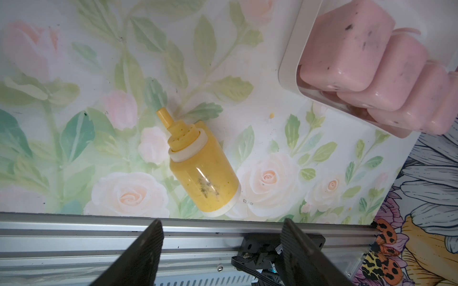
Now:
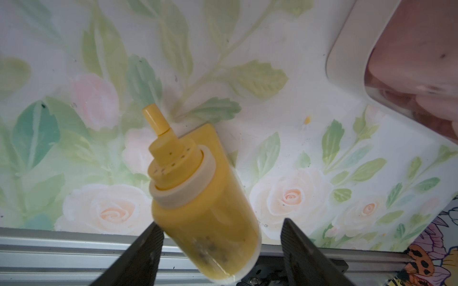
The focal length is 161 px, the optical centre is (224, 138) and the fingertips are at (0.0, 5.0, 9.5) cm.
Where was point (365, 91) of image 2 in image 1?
[301, 93]
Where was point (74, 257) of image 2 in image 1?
[96, 239]
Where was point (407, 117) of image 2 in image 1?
[341, 109]
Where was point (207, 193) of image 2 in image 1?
[204, 150]
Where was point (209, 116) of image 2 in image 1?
[200, 116]
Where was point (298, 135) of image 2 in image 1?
[266, 127]
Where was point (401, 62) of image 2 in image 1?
[314, 72]
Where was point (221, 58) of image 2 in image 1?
[207, 75]
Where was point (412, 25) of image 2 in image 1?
[316, 51]
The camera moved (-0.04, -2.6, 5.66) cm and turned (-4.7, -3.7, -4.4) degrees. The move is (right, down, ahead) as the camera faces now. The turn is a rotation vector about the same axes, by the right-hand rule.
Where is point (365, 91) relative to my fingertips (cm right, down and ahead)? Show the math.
In image 1: (301, 93)
Lens distortion: small
Without the rotation = (301, 93) rotated by (4.7, 3.7, 4.4) degrees = (320, 83)
Shift in x = 320 - 365 = -45 px
Pixels from centre = 320 - 224 = 96 px
Depth = (focal length * move right - pixels from centre * move ahead) / shift = (161 * (-0.04) - 96 * 5.66) / (-45) = (-6.44 - 543.36) / (-45) = -549.8 / (-45) = 12.2 cm
Right of the camera ≈ 10.8 cm
Down from the camera ≈ -3.3 cm
Offset = (right, down, depth) - fingertips = (10.8, -3.3, 12.2) - (0.0, 5.0, 9.5) = (10.8, -8.3, 2.7) cm
Would closing now pinch that exact spot? no
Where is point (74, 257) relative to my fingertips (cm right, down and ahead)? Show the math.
In image 1: (96, 239)
Lens distortion: small
Without the rotation = (96, 239) rotated by (4.7, 3.7, 4.4) degrees = (111, 209)
Shift in y = 209 - 257 = -48 px
Pixels from centre = 209 - 138 = 71 px
Depth = (focal length * move down - pixels from centre * move ahead) / shift = (161 * (-2.6) - 71 * 5.66) / (-48) = (-418.6 - 401.86) / (-48) = -820.46 / (-48) = 17.1 cm
Right of the camera ≈ -15.9 cm
Down from the camera ≈ 11.8 cm
Offset = (right, down, depth) - fingertips = (-15.9, 11.8, 17.1) - (0.0, 5.0, 9.5) = (-15.9, 6.8, 7.6) cm
Would closing now pinch that exact spot? no
